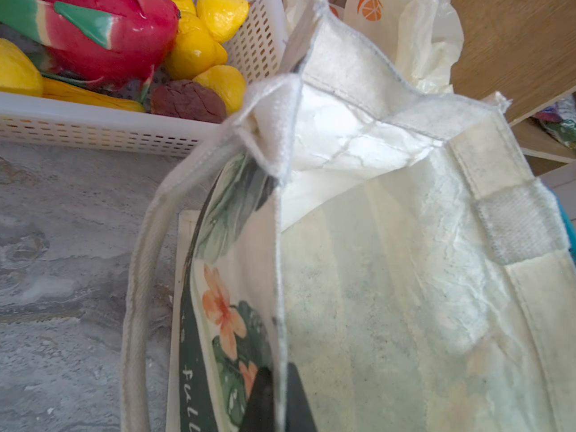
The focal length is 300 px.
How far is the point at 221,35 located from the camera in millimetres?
365

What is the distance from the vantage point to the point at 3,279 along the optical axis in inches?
8.94

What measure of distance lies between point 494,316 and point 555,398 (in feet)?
0.136

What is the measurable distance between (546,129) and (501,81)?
20.8cm

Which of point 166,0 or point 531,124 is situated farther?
point 531,124

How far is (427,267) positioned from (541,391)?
3.04 inches

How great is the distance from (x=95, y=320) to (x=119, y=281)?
0.034 meters

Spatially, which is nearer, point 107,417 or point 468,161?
point 468,161

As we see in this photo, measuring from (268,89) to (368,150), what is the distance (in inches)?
3.92

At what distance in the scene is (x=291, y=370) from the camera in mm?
90

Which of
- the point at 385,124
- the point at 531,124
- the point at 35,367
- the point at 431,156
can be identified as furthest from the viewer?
the point at 531,124

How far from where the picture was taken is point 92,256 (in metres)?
0.263

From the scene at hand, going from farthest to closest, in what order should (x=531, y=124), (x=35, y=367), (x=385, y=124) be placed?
(x=531, y=124), (x=35, y=367), (x=385, y=124)

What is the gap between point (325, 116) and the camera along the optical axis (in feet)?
0.488

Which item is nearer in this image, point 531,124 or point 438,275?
point 438,275

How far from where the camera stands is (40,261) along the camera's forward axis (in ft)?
0.796

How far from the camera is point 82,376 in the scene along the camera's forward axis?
23.4 cm

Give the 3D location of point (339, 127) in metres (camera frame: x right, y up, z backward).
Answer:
(0.026, 0.043, -0.156)

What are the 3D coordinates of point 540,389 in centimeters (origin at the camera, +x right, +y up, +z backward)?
(13.2, -8.5, -16.4)

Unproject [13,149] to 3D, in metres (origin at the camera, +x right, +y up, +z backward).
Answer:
(-0.246, 0.056, -0.257)

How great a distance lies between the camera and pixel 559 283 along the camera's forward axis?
16.6 cm

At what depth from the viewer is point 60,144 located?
26.7 cm

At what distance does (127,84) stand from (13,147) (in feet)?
0.369
